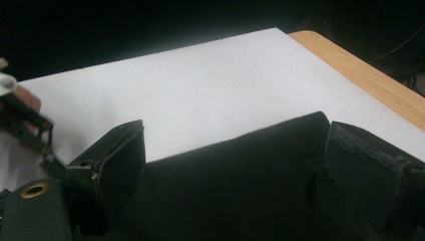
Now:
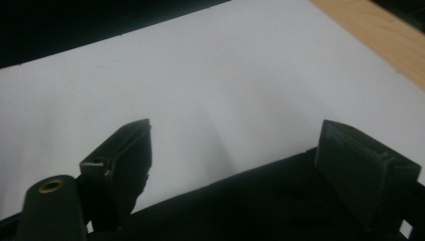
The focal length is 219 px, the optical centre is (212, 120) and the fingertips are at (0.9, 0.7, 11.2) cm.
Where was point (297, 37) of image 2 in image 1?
[286, 60]
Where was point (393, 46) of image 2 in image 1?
[350, 70]
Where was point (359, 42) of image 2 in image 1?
[327, 65]
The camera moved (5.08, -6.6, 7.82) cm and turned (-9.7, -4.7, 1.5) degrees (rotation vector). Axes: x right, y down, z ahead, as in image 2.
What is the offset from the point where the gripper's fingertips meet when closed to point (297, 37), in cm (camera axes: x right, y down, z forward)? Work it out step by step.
Match in image 1: (286, 60)
Lens distortion: small
Corrected for the turn = (286, 60) rotated by (9.7, 4.7, -1.5) degrees = (310, 13)
Parallax in y = 13 - 37 = -24 px
Pixels from centre = 13 - 120 = -107 px
Depth = (focal length * move down - pixels from centre * move ahead) / parallax = (219 * (-6.6) - (-107) * 7.82) / (-24) = (-1445.4 - (-836.74)) / (-24) = -608.66 / (-24) = 25.4 cm
Right of the camera = (x - centre x) * depth / focal length = (297 - 212) * 25.4 / 219 = 9.9 cm
Down from the camera = (y - centre y) * depth / focal length = (37 - 120) * 25.4 / 219 = -9.6 cm
From the fingertips = (right, down, depth) - fingertips = (9.9, -9.6, 25.4) - (0.9, 0.7, 11.2) = (9.0, -10.3, 14.2) cm
Between the fingers? no
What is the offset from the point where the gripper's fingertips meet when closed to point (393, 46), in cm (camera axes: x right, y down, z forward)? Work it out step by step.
Match in image 1: (350, 70)
Lens distortion: small
Corrected for the turn = (350, 70) rotated by (9.7, 4.7, -1.5) degrees = (384, 20)
Parallax in y = 20 - 46 = -26 px
Pixels from centre = 20 - 120 = -100 px
Depth = (focal length * move down - pixels from centre * move ahead) / parallax = (219 * (-6.6) - (-100) * 7.82) / (-26) = (-1445.4 - (-782)) / (-26) = -663.4 / (-26) = 25.5 cm
Right of the camera ≈ 21.3 cm
Down from the camera ≈ -8.6 cm
From the fingertips = (right, down, depth) - fingertips = (21.3, -8.6, 25.5) - (0.9, 0.7, 11.2) = (20.4, -9.3, 14.3) cm
Between the fingers? no
